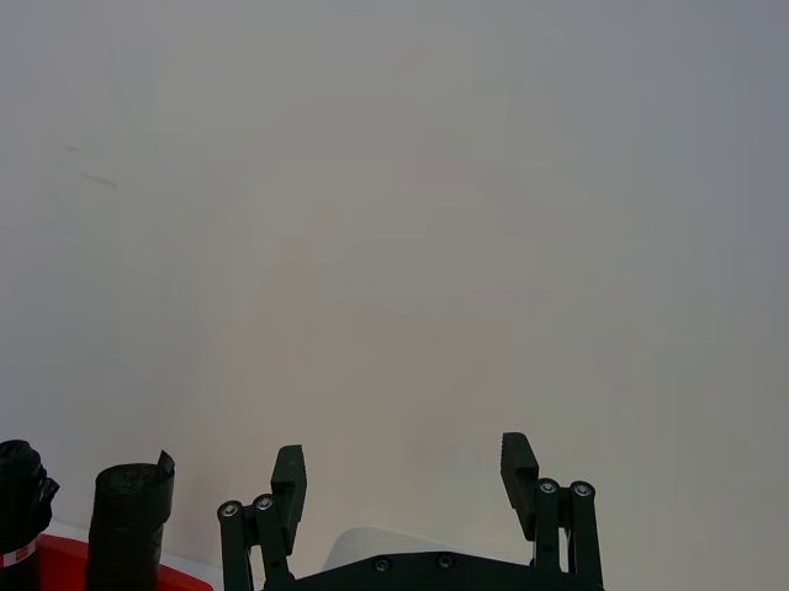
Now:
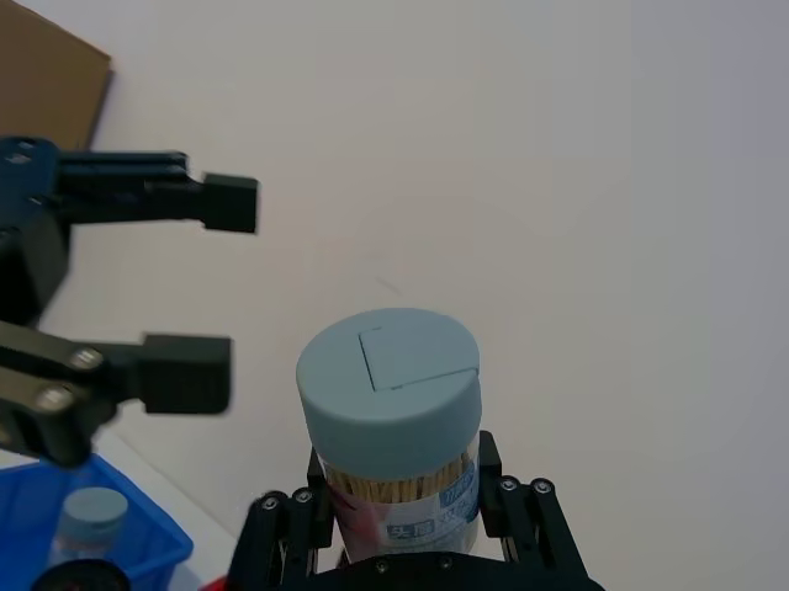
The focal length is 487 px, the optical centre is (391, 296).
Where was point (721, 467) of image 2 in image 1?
[452, 285]
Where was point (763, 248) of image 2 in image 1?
[451, 69]
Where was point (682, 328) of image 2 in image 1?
[399, 163]
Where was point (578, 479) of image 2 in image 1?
[341, 334]
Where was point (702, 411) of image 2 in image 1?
[429, 239]
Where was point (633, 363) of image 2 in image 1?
[364, 209]
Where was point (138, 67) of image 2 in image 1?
out of view
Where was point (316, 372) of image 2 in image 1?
moved
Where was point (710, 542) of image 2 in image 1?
[454, 353]
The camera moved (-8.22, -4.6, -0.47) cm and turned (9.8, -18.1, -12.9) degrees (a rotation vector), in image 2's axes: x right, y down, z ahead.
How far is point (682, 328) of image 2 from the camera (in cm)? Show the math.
Match in image 1: (399, 163)
Lens distortion: small
Without the rotation = (399, 163) rotated by (-9.8, 18.1, 12.9) degrees = (577, 267)
Shift in x = 577 − 682 = -105 px
Pixels from centre = 577 − 391 = 186 px
Depth = (focal length × move right − pixels from centre × move ahead) / shift = (487 × (-8.22) − 186 × (-0.47)) / (-105) = (-4003.14 − (-87.42)) / (-105) = -3915.72 / (-105) = 37.3 cm
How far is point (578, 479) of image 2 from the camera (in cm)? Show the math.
Match in image 1: (341, 334)
Lens distortion: small
Without the rotation = (341, 334) rotated by (-9.8, 18.1, 12.9) degrees = (479, 426)
Shift in x = 479 − 578 = -99 px
Pixels from centre = 479 − 391 = 88 px
Depth = (focal length × move right − pixels from centre × move ahead) / shift = (487 × (-8.22) − 88 × (-0.47)) / (-99) = (-4003.14 − (-41.36)) / (-99) = -3961.78 / (-99) = 40.0 cm
